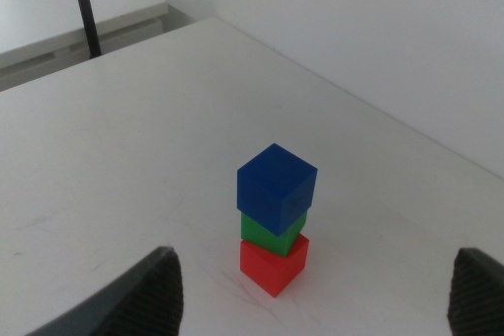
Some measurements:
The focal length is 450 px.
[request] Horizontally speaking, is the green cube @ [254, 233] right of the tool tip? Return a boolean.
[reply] false
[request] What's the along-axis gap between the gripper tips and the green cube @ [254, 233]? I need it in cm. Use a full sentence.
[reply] Measured along the approach axis, the fingertips are short of the green cube @ [254, 233] by 27.7 cm.
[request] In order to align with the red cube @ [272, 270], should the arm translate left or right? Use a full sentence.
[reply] Relative to my fingers, the red cube @ [272, 270] is on my left.
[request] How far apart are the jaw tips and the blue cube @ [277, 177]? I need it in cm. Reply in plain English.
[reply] Straight-line range from the fingertips to the blue cube @ [277, 177]: 27.0 cm.
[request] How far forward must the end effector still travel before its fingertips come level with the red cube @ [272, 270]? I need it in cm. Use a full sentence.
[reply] The forward offset of the red cube @ [272, 270] from the gripper's fingertips along the gripper's axis is 27.2 cm.
